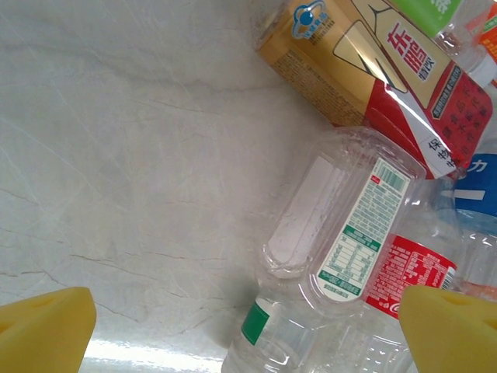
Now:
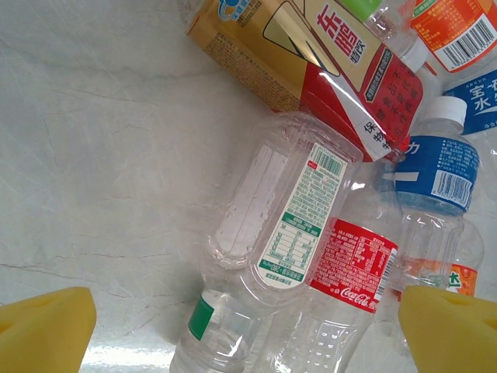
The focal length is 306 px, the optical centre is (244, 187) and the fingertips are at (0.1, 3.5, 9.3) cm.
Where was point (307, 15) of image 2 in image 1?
[378, 33]
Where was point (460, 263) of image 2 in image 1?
out of view
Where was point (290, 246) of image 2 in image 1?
[350, 259]
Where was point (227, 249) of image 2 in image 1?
[285, 258]
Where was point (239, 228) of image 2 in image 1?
[299, 238]
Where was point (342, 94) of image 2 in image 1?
[408, 111]
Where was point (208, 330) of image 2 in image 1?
[260, 336]
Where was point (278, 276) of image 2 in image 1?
[336, 288]
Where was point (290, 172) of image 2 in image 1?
[352, 186]
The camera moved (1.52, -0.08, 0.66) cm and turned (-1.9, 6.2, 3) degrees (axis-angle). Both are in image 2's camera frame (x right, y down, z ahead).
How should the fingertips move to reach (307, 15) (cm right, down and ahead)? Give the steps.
Same point in image 1: (378, 33)
Lens distortion: small
Corrected for the turn = (378, 33) rotated by (1.9, -6.2, -3) degrees = (334, 21)
Disparity in x = 334 - 307 = 27 px
Pixels from centre = 334 - 244 = 90 px
Depth = (focal length * move right - pixels from centre * move ahead) / disparity = (306 * 1.52 - 90 * 0.66) / 27 = (465.12 - 59.4) / 27 = 405.72 / 27 = 15.0 cm
Right of the camera = (x - centre x) * depth / focal length = (307 - 244) * 15.0 / 306 = 3.1 cm
Down from the camera = (y - centre y) * depth / focal length = (15 - 187) * 15.0 / 306 = -8.4 cm
Offset = (right, down, depth) - fingertips = (3.1, -8.4, 15.0) - (0.1, 3.5, 9.3) = (3.0, -11.9, 5.7) cm
Between the fingers? no
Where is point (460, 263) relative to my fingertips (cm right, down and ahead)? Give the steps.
Same point in image 1: out of view, so can't triangulate
Depth ~ 25.4 cm
Right of the camera ~ 18.3 cm
Down from the camera ~ 6.4 cm
Offset = (right, down, depth) - fingertips = (18.3, 6.4, 25.4) - (0.1, 3.5, 9.3) = (18.2, 2.9, 16.1) cm
Between the fingers? no
